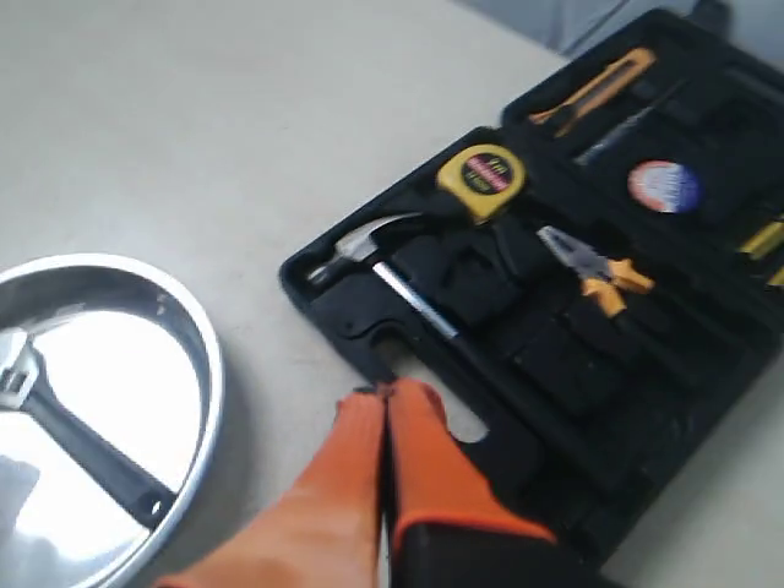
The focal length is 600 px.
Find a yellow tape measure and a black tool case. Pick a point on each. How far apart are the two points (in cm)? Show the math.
Yellow tape measure: pixel (485, 174), depth ~ 45.9 cm
Black tool case: pixel (488, 276), depth ~ 42.6 cm
Offset in the image plane ~ 7.7 cm
Depth offset = 45.9 - 42.6 = 3.3 cm
Total distance = sqrt(offset in the image plane**2 + depth offset**2) = sqrt(7.7**2 + 3.3**2) = 8.4 cm
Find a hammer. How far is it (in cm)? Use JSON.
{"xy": [355, 248], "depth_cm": 43.6}
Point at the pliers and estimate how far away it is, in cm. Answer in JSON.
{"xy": [605, 276], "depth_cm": 42.2}
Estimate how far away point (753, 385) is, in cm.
39.6
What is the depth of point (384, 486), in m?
0.10
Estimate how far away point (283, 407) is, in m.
0.40
